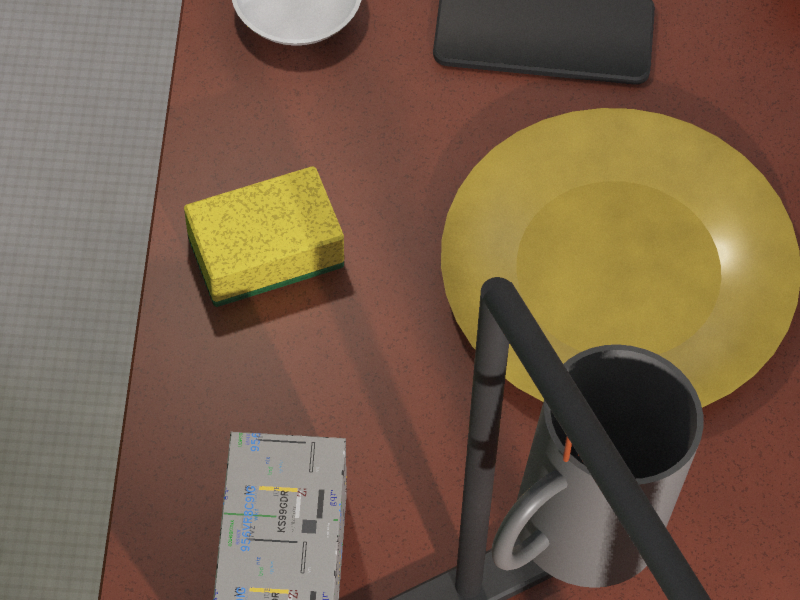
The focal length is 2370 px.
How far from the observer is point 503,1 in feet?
5.287

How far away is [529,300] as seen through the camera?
4.937ft

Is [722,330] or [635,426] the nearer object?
[635,426]

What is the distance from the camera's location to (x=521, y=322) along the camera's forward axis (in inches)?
42.23

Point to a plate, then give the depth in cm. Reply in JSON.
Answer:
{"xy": [628, 244], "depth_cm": 152.5}

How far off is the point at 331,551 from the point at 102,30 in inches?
57.35

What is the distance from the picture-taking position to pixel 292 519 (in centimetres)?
134.8

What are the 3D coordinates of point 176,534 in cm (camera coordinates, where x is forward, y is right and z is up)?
(142.9, -13.5, -14.1)

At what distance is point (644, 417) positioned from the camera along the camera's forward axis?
117.6 centimetres

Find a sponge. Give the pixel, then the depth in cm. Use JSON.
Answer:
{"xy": [264, 236], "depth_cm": 148.4}

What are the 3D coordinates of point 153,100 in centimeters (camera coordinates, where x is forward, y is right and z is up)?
(264.8, -27.5, 22.3)

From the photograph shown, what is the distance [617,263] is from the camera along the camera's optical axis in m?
1.519

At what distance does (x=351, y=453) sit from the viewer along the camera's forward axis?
1.456 m

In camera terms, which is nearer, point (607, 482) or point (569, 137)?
point (607, 482)

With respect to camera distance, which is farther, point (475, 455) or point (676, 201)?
point (676, 201)

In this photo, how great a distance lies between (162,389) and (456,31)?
0.325m

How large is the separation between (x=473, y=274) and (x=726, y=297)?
16.1 cm

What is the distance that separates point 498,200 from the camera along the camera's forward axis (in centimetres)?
153.1

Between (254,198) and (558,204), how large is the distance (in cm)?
19.9
